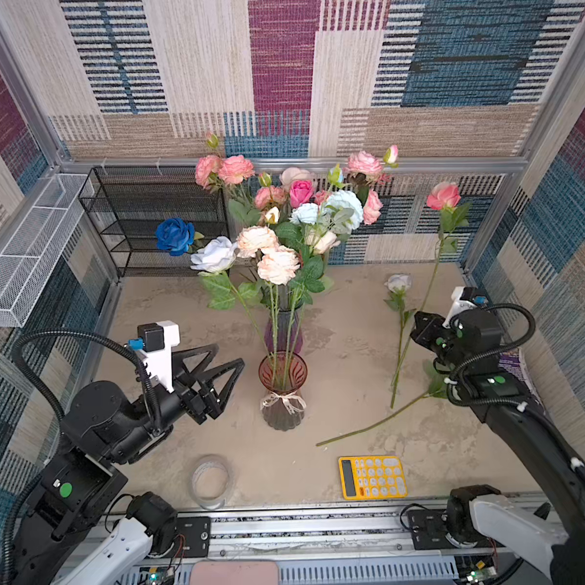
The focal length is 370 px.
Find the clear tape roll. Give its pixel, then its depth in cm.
(206, 461), 80.1 cm
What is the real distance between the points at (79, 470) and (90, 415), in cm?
8.7
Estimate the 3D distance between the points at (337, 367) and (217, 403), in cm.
54.3
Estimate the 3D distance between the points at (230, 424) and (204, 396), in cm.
44.1
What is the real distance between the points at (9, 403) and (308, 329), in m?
0.732
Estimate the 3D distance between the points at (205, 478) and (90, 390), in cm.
48.3
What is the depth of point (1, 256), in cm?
71.7
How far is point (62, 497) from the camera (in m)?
0.422
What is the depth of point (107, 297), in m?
1.226
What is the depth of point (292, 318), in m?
0.731
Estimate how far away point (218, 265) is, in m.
0.633
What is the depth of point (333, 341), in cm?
105.2
